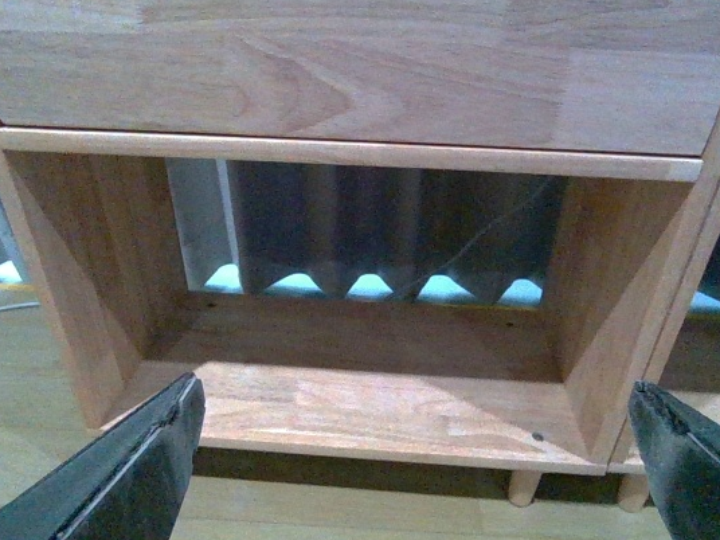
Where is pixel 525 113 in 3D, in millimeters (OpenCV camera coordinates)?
(120, -113, 387)

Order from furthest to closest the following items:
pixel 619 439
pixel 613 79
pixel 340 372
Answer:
pixel 340 372
pixel 619 439
pixel 613 79

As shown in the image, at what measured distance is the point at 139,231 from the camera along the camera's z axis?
0.695 m

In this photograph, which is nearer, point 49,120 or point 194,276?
point 49,120

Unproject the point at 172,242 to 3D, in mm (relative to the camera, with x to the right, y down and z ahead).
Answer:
(-285, -42, 821)

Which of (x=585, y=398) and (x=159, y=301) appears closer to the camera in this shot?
(x=585, y=398)

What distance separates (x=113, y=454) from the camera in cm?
7.5

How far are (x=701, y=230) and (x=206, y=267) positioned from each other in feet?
2.315

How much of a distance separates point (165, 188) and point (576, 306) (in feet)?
1.916

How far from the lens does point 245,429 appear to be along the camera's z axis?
0.637m

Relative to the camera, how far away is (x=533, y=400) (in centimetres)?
67.7

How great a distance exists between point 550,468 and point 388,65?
1.560 ft

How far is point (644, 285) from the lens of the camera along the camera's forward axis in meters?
0.479

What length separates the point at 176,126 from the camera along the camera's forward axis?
41.7 cm

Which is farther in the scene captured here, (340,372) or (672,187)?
(340,372)

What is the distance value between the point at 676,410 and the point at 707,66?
36.6cm

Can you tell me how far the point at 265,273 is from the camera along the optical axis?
2.892 ft

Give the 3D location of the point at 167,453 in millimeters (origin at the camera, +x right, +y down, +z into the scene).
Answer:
(-31, 29, 85)

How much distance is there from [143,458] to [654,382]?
0.547 m

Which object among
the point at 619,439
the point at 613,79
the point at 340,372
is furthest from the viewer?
the point at 340,372

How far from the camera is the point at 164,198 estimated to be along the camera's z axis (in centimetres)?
77.3

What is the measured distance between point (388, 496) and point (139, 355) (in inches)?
15.16

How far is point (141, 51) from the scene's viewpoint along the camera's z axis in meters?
0.390
